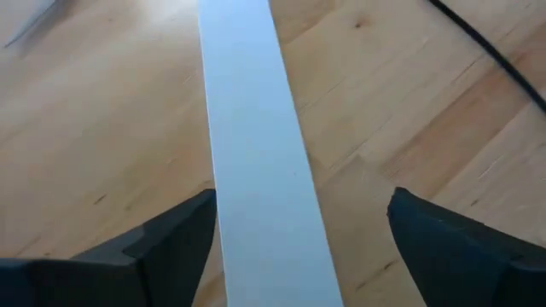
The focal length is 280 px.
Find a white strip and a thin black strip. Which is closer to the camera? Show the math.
White strip: pixel (277, 258), depth ≈ 13.7 cm
Thin black strip: pixel (467, 28), depth ≈ 19.2 cm
Comparison: 13.7 < 19.2
Answer: white strip
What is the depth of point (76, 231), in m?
0.149
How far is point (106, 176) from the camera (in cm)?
16.1
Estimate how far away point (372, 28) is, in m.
0.196
